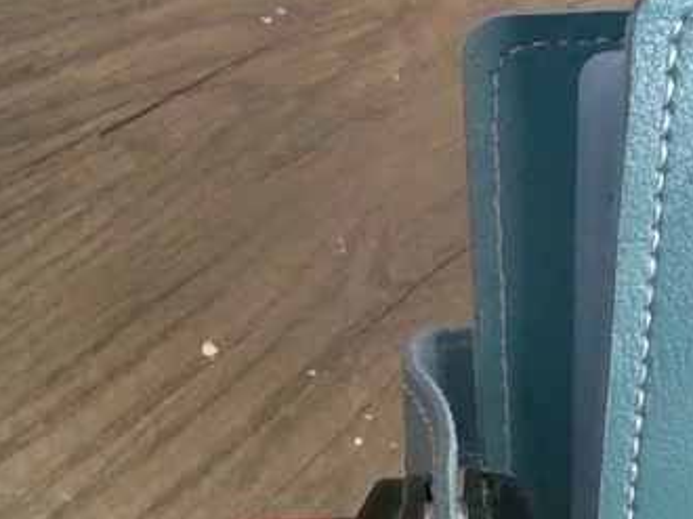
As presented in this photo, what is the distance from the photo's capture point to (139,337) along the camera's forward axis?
25.5 cm

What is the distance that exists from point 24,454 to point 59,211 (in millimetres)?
71

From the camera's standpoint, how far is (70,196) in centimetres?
25.8

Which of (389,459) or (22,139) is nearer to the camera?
(22,139)

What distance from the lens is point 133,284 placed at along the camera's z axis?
0.26 meters

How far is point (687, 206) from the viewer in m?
0.08

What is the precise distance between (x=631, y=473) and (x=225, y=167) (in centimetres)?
21.8

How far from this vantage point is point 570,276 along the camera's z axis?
0.306ft

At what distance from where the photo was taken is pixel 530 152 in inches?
3.52

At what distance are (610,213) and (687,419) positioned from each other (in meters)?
0.02

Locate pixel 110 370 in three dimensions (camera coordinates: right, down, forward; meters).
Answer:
(-0.068, 0.032, 0.248)

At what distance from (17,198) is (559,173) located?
0.657ft

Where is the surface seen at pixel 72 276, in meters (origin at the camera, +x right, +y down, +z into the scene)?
(-0.079, 0.005, 0.251)

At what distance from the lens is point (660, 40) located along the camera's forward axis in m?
0.07

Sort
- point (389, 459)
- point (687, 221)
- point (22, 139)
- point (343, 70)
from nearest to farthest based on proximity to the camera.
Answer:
1. point (687, 221)
2. point (22, 139)
3. point (389, 459)
4. point (343, 70)

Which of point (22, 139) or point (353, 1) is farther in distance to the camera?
point (353, 1)

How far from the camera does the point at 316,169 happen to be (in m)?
0.30

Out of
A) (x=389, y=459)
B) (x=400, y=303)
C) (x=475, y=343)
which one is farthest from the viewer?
(x=400, y=303)

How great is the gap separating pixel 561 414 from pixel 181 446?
0.17 meters

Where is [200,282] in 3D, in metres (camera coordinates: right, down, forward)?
(-0.046, 0.007, 0.269)

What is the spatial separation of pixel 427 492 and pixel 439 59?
0.28 m

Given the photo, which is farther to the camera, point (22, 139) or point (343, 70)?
point (343, 70)

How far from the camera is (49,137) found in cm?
26.0
